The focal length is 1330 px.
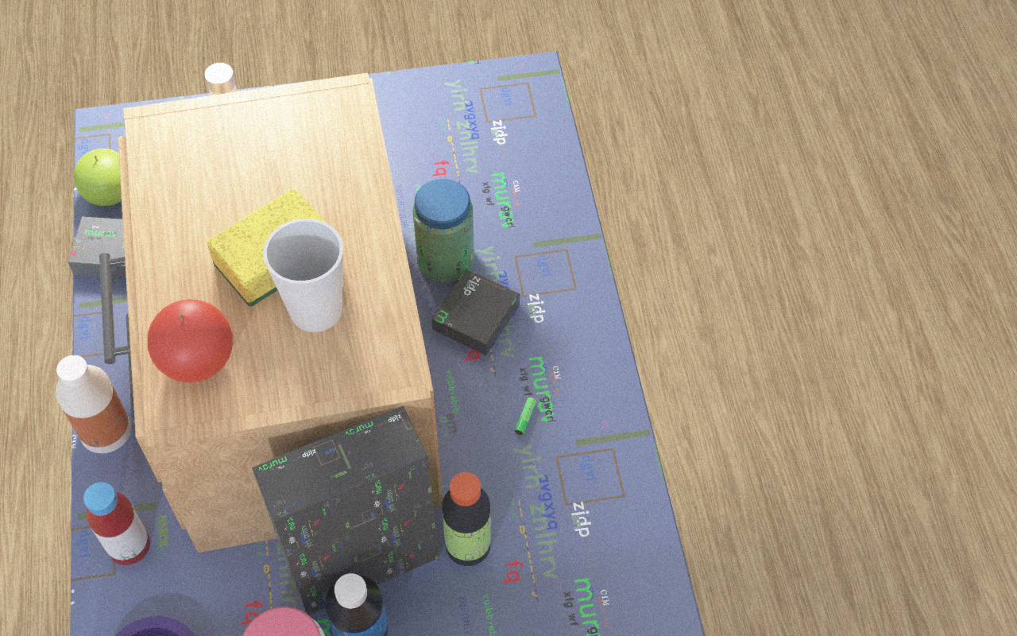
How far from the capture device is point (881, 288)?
2.726 m

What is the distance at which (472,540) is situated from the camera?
1.340 meters

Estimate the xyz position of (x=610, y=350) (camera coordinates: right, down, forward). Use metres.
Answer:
(0.118, 0.038, 1.539)

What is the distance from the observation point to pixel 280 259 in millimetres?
1225

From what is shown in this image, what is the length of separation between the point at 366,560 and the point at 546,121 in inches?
26.13

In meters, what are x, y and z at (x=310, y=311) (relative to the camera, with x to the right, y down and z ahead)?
(-0.182, -0.006, 1.221)

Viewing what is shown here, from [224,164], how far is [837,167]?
183.7 centimetres

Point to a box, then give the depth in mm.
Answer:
(352,506), 1209 mm

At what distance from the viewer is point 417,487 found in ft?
4.069

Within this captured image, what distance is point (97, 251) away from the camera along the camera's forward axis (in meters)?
1.574

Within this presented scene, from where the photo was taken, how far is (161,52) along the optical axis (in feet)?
10.047

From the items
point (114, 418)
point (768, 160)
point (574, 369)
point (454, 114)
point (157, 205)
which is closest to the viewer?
point (157, 205)

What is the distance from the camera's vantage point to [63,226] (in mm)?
2797

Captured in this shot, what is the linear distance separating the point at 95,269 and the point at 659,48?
1809 millimetres

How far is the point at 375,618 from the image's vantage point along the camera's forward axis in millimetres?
1284

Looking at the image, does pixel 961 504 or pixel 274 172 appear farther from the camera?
pixel 961 504

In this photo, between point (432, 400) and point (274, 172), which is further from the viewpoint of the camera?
point (274, 172)

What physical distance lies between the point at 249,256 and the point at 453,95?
566mm
